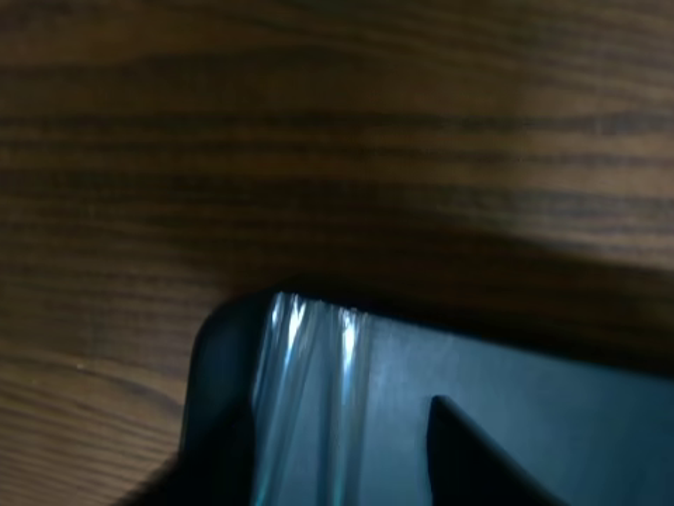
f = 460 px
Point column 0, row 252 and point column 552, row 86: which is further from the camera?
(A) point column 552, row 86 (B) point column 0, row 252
B
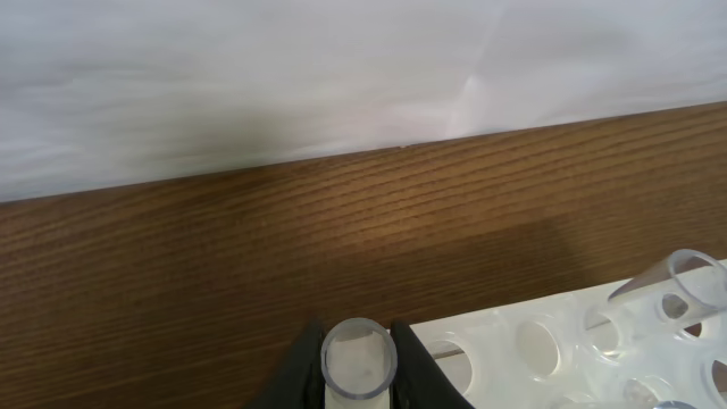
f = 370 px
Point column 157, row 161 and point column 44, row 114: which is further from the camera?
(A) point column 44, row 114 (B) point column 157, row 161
B
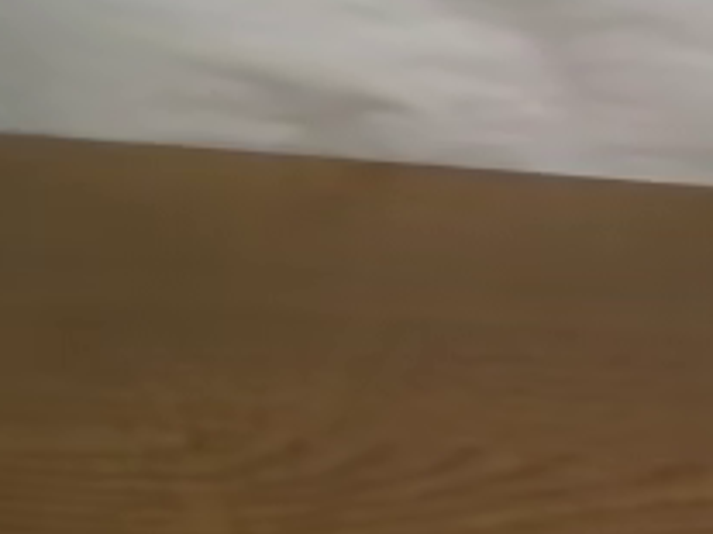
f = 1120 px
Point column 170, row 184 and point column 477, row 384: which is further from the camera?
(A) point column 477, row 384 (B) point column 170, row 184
B
